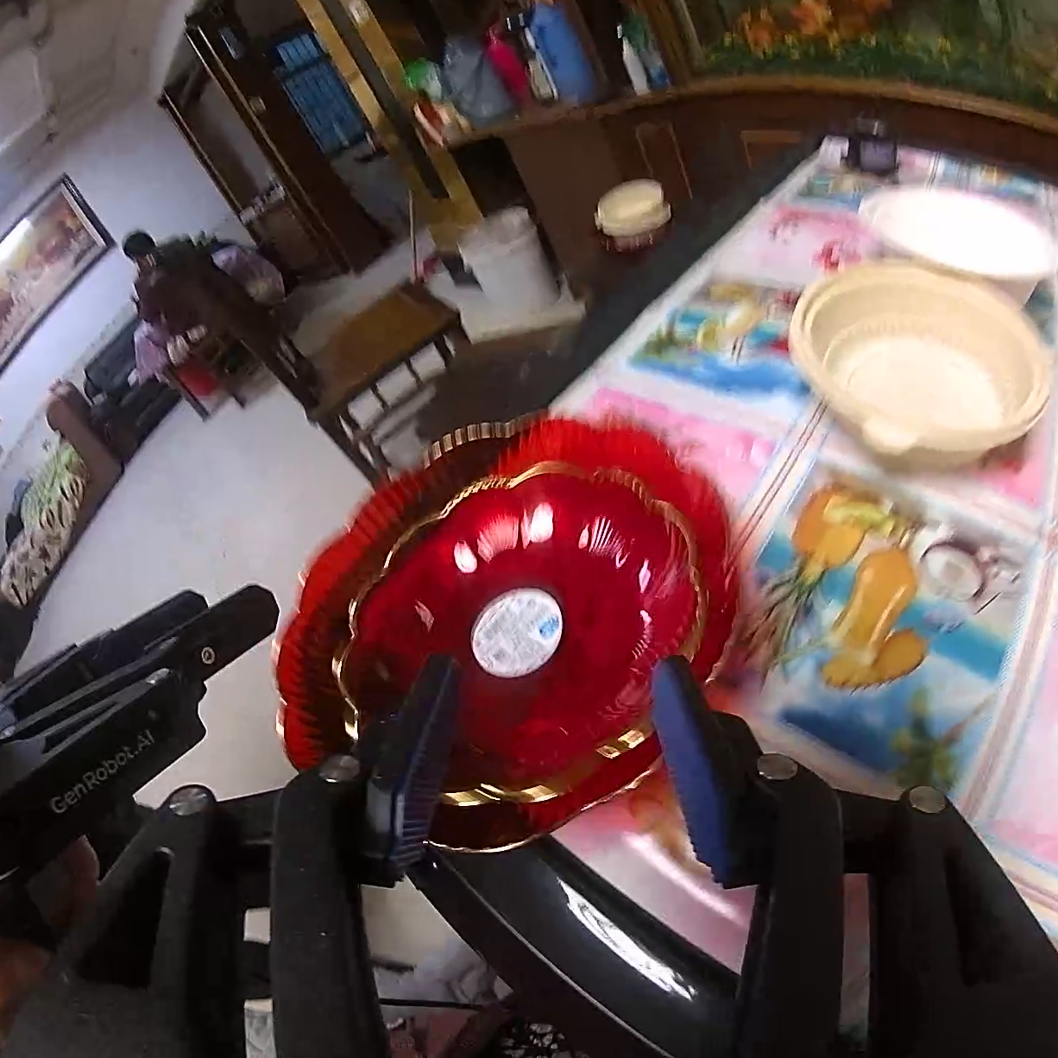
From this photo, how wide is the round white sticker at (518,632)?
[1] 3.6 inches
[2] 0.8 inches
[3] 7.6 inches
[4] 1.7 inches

4

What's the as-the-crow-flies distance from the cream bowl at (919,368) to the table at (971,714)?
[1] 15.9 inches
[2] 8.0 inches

2

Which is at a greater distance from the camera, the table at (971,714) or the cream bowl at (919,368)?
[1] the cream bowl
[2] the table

1

